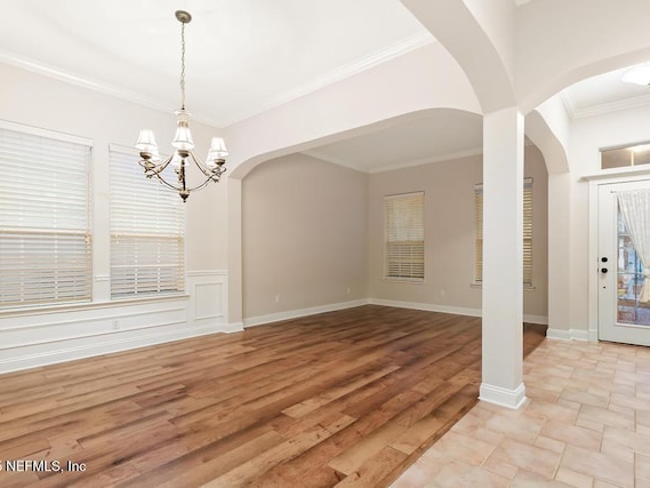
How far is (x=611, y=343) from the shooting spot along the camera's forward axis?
15.5ft

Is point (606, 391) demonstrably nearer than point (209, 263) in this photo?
Yes

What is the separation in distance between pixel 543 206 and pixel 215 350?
559 centimetres

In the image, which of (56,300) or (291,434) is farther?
(56,300)

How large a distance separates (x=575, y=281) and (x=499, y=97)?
3.50 meters

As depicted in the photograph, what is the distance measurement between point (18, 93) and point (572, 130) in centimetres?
672

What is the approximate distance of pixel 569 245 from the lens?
4958mm

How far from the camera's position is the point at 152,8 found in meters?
2.86

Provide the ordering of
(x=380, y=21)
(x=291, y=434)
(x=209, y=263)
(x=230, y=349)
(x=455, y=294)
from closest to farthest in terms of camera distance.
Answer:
(x=291, y=434) < (x=380, y=21) < (x=230, y=349) < (x=209, y=263) < (x=455, y=294)

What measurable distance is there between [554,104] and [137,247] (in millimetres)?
5332

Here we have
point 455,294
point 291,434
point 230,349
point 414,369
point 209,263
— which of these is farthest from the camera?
point 455,294

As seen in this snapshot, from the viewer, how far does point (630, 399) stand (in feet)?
9.78

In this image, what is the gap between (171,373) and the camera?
3.61 metres

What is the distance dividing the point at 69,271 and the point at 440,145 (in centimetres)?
589

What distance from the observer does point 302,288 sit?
678 centimetres

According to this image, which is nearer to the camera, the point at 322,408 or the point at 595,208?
the point at 322,408

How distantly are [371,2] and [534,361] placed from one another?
3.95 m

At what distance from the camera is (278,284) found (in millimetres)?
6351

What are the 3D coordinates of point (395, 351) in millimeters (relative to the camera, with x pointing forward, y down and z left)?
(4372, 1320, -870)

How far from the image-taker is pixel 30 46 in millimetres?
3435

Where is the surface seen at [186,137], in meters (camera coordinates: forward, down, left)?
(3.05, -0.91, 1.19)

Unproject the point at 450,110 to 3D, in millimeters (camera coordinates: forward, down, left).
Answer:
(3228, -1212, -1139)

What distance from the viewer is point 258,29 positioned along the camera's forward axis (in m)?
3.12
